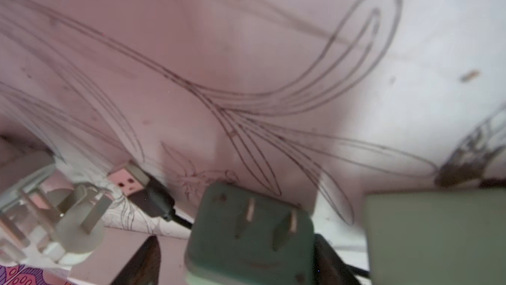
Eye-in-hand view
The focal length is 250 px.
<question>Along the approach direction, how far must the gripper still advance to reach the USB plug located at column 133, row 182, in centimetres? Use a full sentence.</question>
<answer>The forward offset of the USB plug located at column 133, row 182 from the gripper's fingertips along the gripper's axis is 1.7 centimetres.</answer>
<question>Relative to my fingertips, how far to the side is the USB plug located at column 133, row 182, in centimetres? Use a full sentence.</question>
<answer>Measured sideways from the fingers, the position of the USB plug located at column 133, row 182 is 4.2 centimetres to the left.</answer>
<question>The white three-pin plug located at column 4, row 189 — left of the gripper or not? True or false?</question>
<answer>true</answer>
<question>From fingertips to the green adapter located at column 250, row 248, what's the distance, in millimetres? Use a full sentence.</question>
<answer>The straight-line distance between the gripper tips and the green adapter located at column 250, row 248 is 13 millimetres.</answer>
